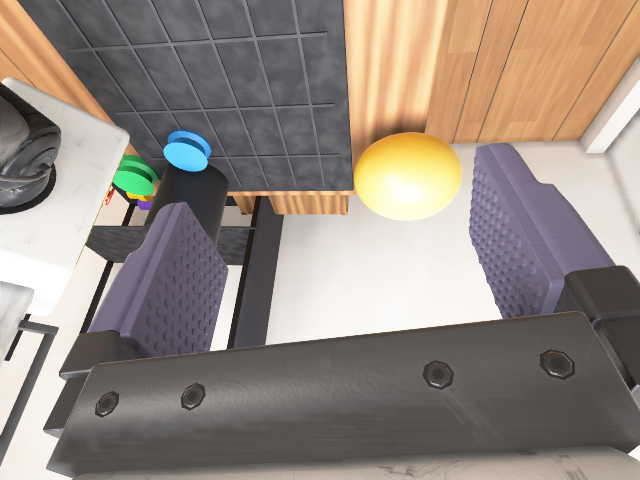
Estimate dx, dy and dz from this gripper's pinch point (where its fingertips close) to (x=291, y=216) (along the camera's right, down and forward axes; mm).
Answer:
(-156, -117, 1814)

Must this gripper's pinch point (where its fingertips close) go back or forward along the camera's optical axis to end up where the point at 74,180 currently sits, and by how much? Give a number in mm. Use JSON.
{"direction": "forward", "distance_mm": 409}

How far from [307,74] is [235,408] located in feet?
2.42

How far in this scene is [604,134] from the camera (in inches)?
71.14

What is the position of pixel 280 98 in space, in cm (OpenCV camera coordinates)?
(-8.3, -29.7, 76.8)

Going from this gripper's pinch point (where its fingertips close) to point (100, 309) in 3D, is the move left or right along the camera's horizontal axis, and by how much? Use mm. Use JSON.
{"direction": "left", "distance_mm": 63}

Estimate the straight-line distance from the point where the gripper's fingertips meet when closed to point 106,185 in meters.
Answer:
0.56

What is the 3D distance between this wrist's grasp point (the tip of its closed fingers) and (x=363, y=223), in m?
1.76

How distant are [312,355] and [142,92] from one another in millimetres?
876

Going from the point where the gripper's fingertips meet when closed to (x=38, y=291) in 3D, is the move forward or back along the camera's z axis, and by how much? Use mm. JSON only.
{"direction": "forward", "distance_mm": 426}

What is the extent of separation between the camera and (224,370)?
0.07m

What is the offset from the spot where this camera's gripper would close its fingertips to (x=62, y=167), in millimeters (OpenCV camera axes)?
(-381, -98, 405)

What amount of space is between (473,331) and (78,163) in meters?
0.64

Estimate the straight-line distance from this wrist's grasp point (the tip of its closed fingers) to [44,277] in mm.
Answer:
531

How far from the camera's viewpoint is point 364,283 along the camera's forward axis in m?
1.72

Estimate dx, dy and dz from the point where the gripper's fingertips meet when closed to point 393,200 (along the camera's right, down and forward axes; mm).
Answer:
(149, -75, 636)

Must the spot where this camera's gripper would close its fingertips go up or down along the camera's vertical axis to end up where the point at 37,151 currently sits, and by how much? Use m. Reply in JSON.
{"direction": "up", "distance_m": 0.093}

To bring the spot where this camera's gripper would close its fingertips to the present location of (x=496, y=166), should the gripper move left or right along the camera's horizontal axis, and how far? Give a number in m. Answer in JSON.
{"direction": "right", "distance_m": 0.044}

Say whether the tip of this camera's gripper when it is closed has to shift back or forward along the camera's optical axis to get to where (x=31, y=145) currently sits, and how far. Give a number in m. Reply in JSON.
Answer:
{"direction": "forward", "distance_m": 0.275}

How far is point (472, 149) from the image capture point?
6.641 ft
